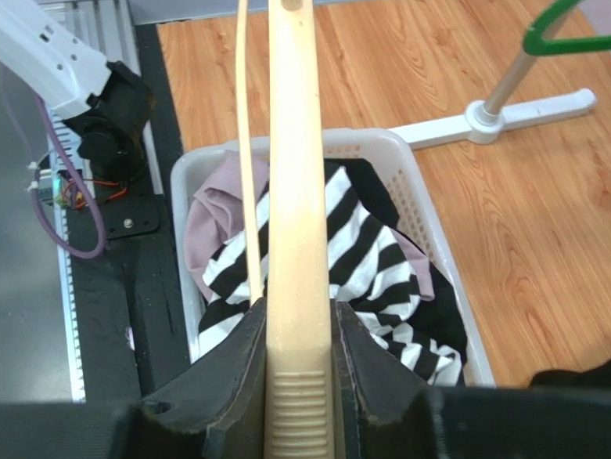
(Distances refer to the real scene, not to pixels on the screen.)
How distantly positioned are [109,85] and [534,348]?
0.552 metres

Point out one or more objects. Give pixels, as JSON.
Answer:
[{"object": "hanger", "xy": [297, 262]}]

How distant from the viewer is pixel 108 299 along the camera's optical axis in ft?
1.831

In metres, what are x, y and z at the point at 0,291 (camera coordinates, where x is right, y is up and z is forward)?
(-0.340, -0.069, 0.552)

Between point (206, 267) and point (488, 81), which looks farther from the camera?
point (488, 81)

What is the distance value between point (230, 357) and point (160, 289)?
492 mm

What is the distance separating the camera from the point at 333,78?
0.749 metres

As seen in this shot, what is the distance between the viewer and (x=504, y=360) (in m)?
0.580

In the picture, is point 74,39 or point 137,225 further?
point 137,225

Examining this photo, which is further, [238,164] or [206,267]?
[238,164]

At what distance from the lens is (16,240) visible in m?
0.583

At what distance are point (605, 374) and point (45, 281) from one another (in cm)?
61.0

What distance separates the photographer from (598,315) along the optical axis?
619mm

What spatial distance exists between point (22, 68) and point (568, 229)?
0.661 metres

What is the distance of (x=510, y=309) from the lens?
61.0 cm

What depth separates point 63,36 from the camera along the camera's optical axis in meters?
0.470

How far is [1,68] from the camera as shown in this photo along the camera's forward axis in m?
0.696

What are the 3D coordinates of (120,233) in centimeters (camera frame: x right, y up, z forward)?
(-21.7, -0.5, 58.9)
